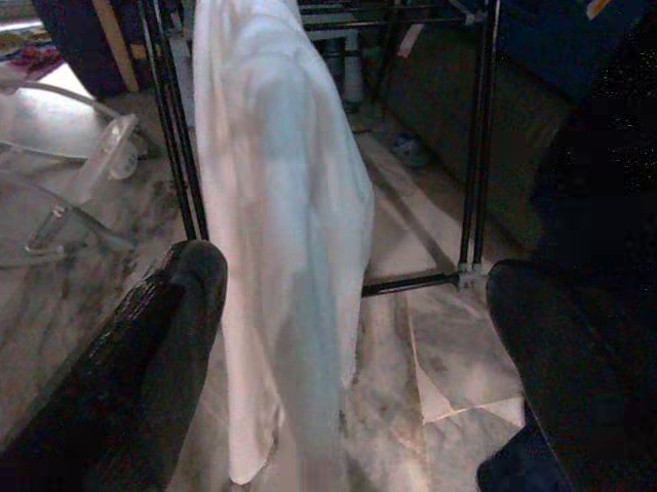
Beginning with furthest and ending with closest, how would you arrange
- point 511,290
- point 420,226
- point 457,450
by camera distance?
point 420,226 → point 457,450 → point 511,290

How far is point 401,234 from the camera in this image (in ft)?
3.438

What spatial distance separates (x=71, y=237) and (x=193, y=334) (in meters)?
1.111

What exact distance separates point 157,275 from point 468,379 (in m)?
0.837

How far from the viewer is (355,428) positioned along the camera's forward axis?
2.441 ft

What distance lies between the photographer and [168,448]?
7.0 centimetres

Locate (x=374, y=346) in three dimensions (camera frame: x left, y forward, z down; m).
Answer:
(-0.085, 0.853, 0.207)

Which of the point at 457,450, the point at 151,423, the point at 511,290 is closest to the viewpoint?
the point at 151,423

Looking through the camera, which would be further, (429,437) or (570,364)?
(429,437)

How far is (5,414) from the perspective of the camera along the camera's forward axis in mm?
753

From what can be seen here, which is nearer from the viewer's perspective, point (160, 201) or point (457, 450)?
point (457, 450)

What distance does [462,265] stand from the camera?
0.938 m

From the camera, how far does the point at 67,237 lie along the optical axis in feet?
3.292

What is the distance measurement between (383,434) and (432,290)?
1.130ft

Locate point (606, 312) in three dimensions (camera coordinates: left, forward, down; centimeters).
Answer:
(-4.4, 6.7, 1.1)

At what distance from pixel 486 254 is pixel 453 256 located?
8.7 centimetres

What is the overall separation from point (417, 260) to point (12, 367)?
872mm

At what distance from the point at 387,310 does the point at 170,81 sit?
1.994 feet

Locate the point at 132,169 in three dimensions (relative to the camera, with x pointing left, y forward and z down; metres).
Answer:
(0.485, 1.004, -0.187)

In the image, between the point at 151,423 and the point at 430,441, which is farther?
the point at 430,441

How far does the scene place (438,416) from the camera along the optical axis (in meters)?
0.765

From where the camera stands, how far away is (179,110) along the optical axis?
2.272 feet

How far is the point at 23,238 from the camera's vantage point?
1014 mm
